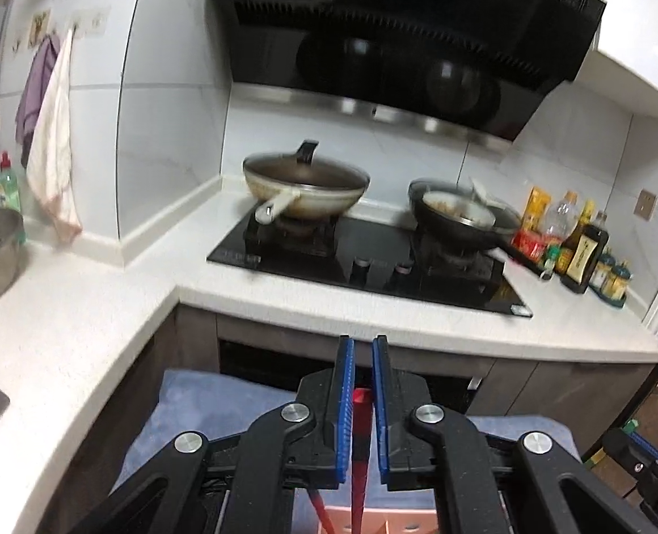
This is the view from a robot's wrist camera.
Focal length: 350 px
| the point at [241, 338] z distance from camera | 0.689 metres. |
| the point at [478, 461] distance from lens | 0.060 metres. |
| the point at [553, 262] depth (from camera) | 0.976 metres. |
